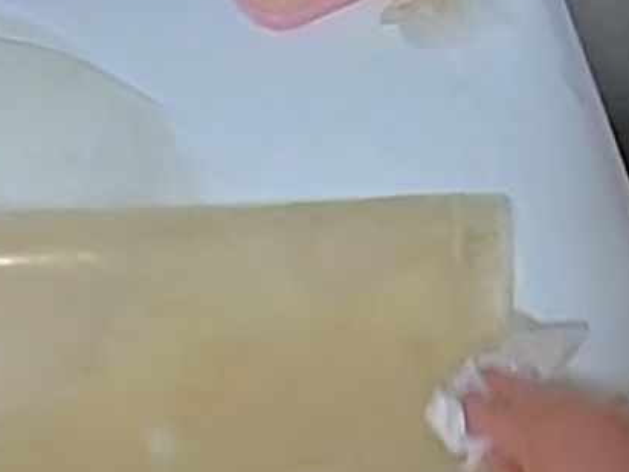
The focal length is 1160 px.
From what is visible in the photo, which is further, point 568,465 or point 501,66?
point 501,66

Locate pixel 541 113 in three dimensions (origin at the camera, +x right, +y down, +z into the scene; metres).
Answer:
(0.116, -0.062, 0.590)

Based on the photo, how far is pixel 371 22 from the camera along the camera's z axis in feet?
2.06

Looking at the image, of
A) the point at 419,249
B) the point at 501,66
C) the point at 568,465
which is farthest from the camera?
the point at 501,66

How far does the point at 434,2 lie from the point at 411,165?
90 millimetres

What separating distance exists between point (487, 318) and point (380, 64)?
158mm

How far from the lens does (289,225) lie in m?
0.55

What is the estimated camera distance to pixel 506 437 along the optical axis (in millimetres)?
471

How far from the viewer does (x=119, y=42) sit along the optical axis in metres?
0.64

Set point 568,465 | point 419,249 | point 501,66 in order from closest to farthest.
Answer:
1. point 568,465
2. point 419,249
3. point 501,66

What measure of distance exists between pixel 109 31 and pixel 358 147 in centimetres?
15.6

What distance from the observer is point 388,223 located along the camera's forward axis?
1.812ft

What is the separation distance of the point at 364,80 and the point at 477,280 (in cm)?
13.7

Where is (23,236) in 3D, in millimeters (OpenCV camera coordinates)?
(-135, 0, 544)

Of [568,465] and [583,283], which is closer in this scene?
[568,465]

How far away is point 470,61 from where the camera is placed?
61.2 centimetres

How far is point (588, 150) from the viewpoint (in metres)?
0.58

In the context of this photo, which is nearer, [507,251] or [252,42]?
[507,251]

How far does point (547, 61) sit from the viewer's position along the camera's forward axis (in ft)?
1.96

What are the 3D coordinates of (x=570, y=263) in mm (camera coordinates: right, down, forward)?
(125, 13, 562)

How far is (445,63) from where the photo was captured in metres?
0.62

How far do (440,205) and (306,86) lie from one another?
12.0cm
